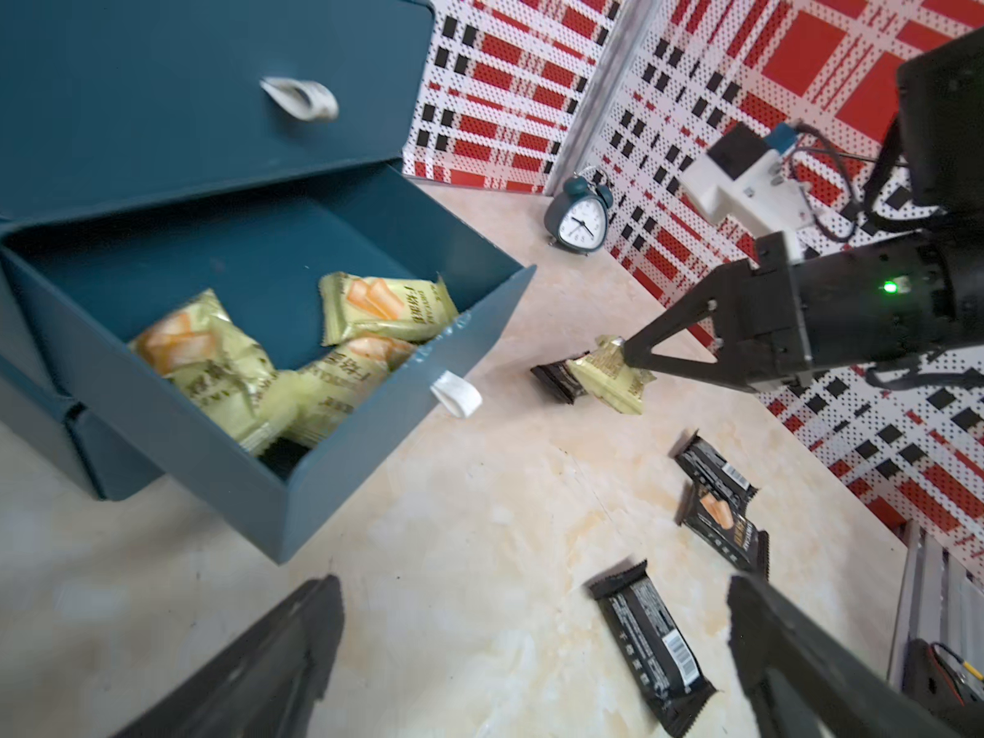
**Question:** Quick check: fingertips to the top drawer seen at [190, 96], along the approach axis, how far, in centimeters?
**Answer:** 10.3 cm.

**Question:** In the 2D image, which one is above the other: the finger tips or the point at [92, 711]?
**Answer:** The finger tips.

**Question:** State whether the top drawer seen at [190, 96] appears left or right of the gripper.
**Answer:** Left.

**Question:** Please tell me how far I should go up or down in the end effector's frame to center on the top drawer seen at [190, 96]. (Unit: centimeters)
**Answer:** Up 10.1 cm.

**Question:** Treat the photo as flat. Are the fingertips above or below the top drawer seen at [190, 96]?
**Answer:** Below.

